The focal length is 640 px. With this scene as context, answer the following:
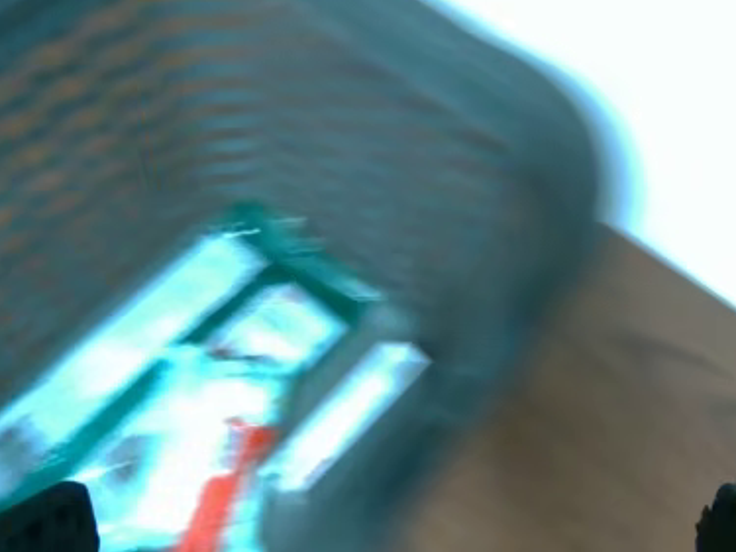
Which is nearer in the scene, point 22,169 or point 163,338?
point 22,169

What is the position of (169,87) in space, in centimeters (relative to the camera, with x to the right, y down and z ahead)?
(-12.9, -12.2, 42.3)

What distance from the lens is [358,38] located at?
342 millimetres

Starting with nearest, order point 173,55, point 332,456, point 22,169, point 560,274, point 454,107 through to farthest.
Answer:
point 560,274 < point 454,107 < point 22,169 < point 173,55 < point 332,456

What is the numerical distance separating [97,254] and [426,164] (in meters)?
0.24

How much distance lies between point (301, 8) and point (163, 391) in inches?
10.72

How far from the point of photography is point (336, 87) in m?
0.38

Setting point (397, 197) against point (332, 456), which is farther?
point (332, 456)

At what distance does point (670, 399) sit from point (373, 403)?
0.841 feet

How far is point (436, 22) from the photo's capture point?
12.08 inches

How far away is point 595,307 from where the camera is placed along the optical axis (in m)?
0.56

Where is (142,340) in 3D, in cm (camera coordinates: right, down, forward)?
(-16.5, 4.8, 47.3)

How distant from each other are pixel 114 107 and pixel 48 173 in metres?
0.06

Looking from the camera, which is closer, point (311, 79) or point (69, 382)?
point (311, 79)

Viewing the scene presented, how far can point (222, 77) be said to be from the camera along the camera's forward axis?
0.44 meters

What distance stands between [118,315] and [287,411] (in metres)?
0.15

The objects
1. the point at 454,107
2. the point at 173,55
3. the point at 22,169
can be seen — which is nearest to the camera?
the point at 454,107

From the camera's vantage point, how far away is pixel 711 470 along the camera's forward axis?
0.49 metres

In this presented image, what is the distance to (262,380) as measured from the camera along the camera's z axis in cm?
46.6

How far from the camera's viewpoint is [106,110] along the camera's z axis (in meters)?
0.39

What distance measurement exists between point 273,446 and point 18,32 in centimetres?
29.0

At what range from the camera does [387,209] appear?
1.392 ft

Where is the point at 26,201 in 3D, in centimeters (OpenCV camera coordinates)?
(-19.9, -4.3, 37.9)
